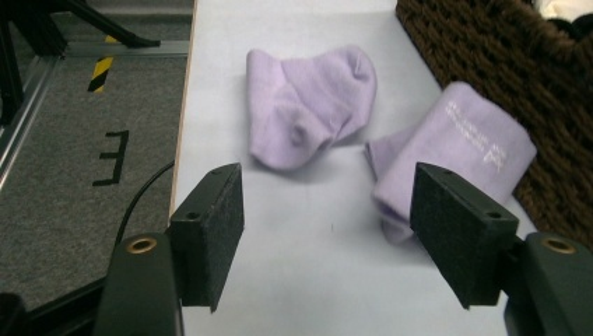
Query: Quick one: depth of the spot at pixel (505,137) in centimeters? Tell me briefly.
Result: It's roughly 16.5 centimeters from the lens.
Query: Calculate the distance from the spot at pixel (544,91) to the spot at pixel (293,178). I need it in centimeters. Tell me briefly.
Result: Estimated: 14.1 centimeters.
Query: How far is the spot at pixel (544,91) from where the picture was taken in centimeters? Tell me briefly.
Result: 15.7 centimeters from the camera.
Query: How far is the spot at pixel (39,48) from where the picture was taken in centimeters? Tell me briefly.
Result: I'd say 109.0 centimeters.
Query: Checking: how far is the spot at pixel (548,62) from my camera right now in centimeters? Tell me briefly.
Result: Maybe 15.3 centimeters.
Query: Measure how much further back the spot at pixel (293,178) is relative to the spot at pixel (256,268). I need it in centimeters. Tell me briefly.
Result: The spot at pixel (293,178) is farther by 3.0 centimeters.
